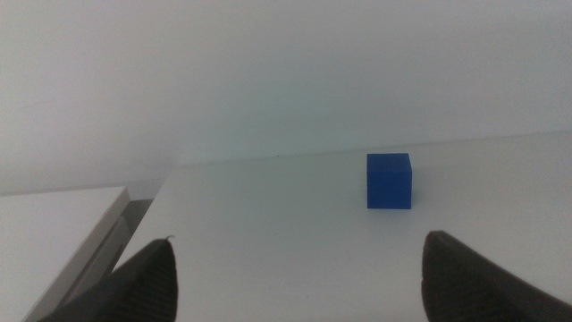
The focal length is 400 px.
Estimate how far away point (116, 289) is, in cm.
8.6
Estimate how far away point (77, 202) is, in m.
0.59
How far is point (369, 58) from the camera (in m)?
0.60
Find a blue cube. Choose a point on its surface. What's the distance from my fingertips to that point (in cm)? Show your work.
Where the fingertips would meet: pixel (303, 260), depth: about 11.9 cm
Blue cube: pixel (390, 173), depth: about 46.5 cm
Ahead = object depth - fingertip depth = 46.5 - 11.9 = 34.6 cm
Right of the fingertips: about 11.1 cm
Down from the fingertips: about -1.6 cm
Distance = sqrt(ahead^2 + right^2 + down^2) = sqrt(34.6^2 + 11.1^2 + (-1.6)^2) = 36.4 cm
